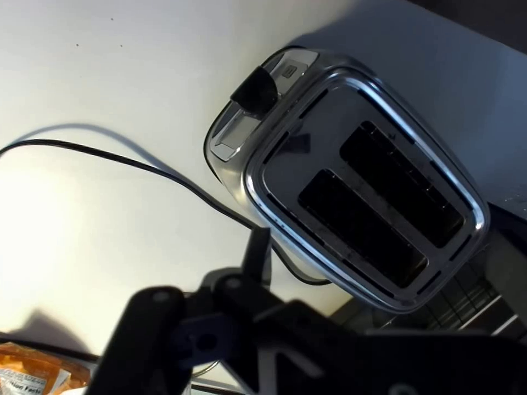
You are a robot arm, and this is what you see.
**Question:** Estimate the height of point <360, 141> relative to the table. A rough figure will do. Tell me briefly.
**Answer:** Measured up from the table, point <360, 141> is at 0.17 m.

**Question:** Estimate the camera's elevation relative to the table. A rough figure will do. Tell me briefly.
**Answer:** The camera is 0.47 m above the table.

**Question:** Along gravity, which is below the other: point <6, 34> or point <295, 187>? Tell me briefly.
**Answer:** Of point <6, 34> and point <295, 187>, point <6, 34> is lower.

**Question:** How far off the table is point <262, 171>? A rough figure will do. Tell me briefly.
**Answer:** Point <262, 171> is 0.17 m above the table.

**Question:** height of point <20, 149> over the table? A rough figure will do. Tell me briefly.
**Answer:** Point <20, 149> is 0.00 m above the table.

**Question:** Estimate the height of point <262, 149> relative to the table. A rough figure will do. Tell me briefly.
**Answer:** Relative to the table, the height of point <262, 149> is 0.17 m.

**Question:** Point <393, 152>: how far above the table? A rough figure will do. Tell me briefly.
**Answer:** Measured up from the table, point <393, 152> is at 0.17 m.

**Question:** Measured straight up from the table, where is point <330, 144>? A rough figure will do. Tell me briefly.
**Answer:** Measured up from the table, point <330, 144> is at 0.17 m.

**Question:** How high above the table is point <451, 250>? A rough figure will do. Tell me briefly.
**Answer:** Point <451, 250> is 0.17 m above the table.

